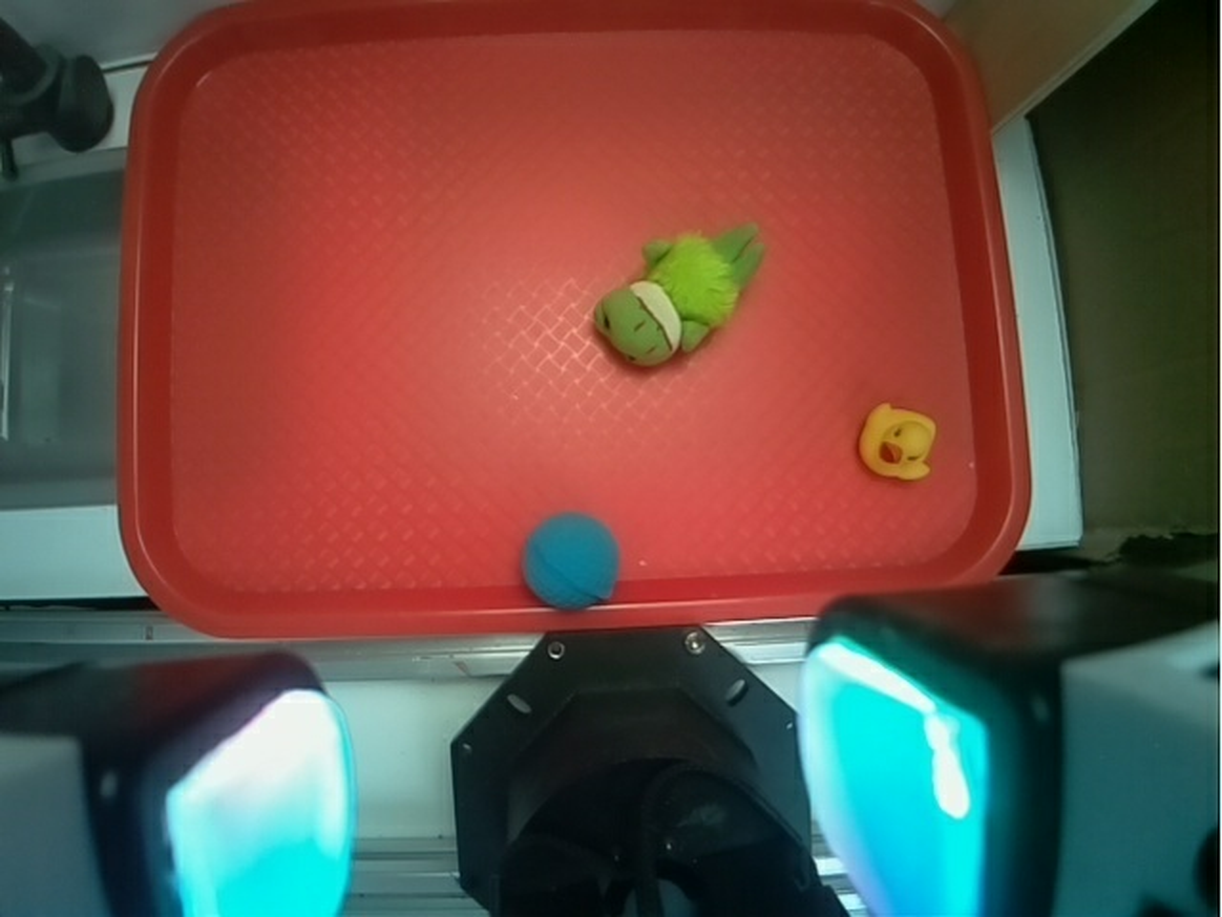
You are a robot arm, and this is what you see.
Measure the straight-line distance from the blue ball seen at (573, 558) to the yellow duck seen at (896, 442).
Looks like 152 mm.

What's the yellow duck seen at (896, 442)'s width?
roughly 30 mm

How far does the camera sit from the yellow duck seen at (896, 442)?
Around 275 mm.

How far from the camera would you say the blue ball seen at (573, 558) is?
I'd say 255 mm.

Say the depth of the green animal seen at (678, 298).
The green animal seen at (678, 298) sits about 267 mm away.

